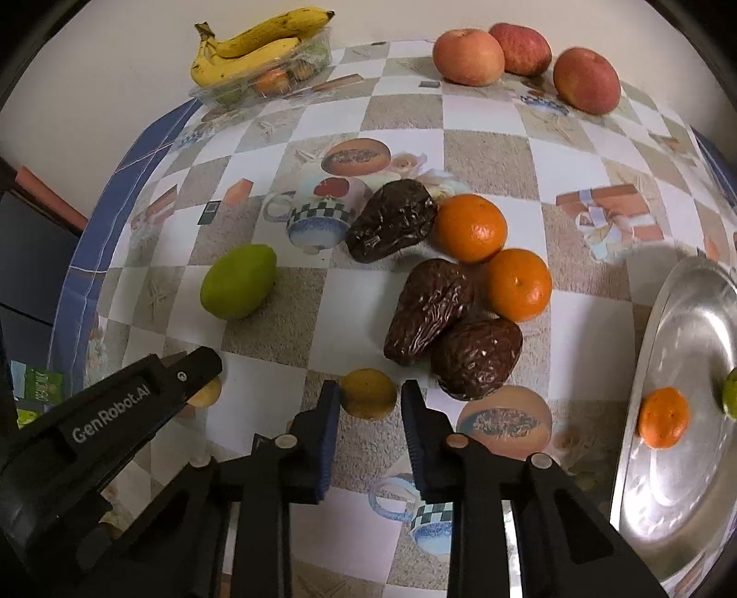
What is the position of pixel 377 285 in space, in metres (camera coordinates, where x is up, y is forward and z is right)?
(0.017, 0.158, 0.006)

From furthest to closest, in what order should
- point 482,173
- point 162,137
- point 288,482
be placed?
point 162,137 > point 482,173 > point 288,482

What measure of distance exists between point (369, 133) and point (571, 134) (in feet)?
0.568

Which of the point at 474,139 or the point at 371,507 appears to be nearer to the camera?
the point at 371,507

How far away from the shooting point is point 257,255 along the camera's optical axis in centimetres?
14.9

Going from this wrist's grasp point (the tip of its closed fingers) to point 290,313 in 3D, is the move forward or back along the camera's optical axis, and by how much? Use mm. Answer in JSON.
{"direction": "forward", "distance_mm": 35}

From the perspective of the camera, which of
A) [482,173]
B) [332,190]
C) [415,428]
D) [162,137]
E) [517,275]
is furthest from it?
[162,137]

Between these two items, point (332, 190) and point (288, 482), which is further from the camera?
point (332, 190)

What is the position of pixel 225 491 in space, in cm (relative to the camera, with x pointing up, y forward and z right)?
(-5.0, 6.2, -4.1)

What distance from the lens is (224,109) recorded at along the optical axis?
0.926 feet

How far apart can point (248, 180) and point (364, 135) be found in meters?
0.104

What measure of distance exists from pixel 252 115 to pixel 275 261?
0.231 m

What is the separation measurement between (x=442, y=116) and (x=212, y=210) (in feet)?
0.685

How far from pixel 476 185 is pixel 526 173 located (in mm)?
40

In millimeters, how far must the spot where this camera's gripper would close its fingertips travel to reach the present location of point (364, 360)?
22

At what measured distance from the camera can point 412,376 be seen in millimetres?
139

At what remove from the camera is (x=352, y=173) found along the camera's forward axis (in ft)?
0.601

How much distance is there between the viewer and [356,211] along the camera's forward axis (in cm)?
17.4

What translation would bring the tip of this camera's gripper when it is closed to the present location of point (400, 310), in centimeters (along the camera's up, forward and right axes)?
(3.9, 0.1, 1.4)

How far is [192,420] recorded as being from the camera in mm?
159

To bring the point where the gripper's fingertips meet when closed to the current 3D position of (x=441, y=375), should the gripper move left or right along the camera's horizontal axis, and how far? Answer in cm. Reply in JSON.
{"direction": "right", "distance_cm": 3.0}

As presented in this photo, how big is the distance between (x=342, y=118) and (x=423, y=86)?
3.50 inches

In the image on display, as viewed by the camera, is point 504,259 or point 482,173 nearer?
point 504,259

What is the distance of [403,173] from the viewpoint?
0.174 meters

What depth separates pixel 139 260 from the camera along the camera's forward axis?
0.727 ft

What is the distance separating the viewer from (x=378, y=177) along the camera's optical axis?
177 millimetres

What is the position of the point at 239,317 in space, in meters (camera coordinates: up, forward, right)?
(0.000, 0.154, -0.075)
